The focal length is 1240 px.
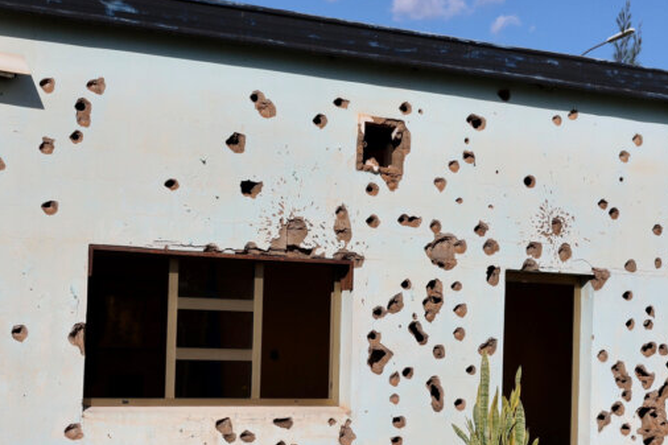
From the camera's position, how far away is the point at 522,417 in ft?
32.5

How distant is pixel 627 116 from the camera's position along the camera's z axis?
11312mm

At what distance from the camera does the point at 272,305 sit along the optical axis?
14.5m

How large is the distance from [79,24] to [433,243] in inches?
131

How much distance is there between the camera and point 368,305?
9982 mm

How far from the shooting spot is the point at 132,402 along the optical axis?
367 inches

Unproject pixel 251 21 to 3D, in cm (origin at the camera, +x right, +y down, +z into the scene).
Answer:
(-62, -152, 952)

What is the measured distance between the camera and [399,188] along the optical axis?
10.2m

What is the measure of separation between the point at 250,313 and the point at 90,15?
3470 millimetres

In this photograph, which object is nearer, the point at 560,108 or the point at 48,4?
the point at 48,4

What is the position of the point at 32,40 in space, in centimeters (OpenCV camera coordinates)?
(-212, -128, 893)

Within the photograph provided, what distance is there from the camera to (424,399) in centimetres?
1015

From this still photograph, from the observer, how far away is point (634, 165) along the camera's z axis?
11.3m

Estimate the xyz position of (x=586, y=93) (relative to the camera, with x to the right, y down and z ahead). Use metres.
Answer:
(2.27, -1.16, 11.09)

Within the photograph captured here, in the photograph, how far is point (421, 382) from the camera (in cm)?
1015

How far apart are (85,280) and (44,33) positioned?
1.77 meters

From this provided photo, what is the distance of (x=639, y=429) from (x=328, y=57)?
4407 millimetres

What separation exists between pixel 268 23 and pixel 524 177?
8.84ft

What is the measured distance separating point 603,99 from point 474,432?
130 inches

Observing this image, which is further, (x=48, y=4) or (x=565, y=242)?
(x=565, y=242)
